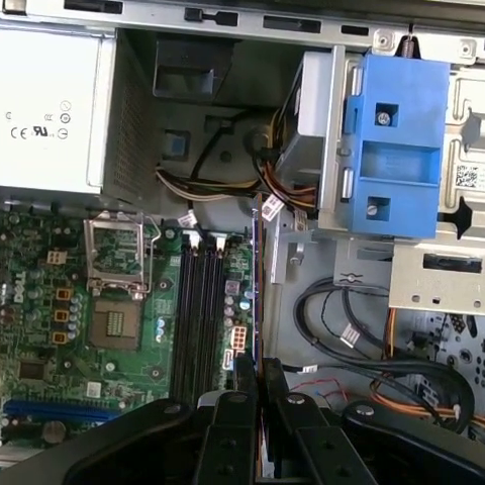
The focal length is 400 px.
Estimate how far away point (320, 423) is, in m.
0.10
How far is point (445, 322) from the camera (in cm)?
32.0
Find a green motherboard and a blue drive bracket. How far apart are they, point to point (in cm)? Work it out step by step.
Green motherboard: pixel (71, 349), depth ≈ 33.6 cm
Blue drive bracket: pixel (394, 123), depth ≈ 18.4 cm
Difference across the image ≈ 25.5 cm
Depth difference = 33.6 − 18.4 = 15.2 cm
Total distance = √(difference across the image² + depth difference²) = √(25.5² + 15.2²) = 29.7 cm
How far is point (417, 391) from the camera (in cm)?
34.3
